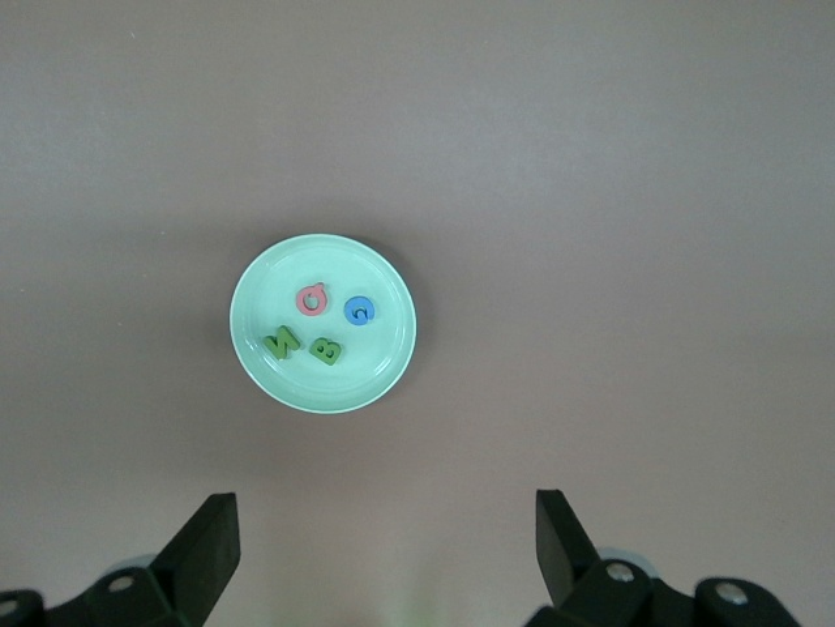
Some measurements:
what in-plane offset gets the end effector aligned with the plate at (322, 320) in the wrist cam view
=> Slide 9.3 centimeters left and 0.8 centimeters up.
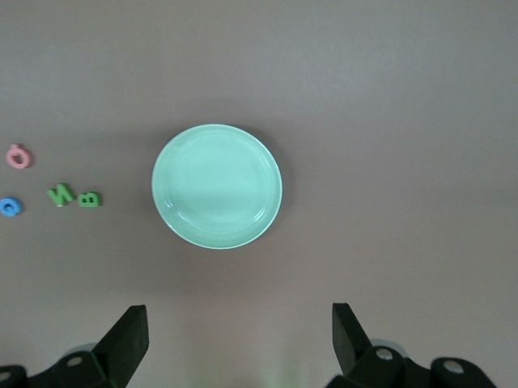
what in-plane offset gets the end effector aligned with the green plate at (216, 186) in the wrist cam view
=> Slide 5.7 centimeters left and 3.5 centimeters up.
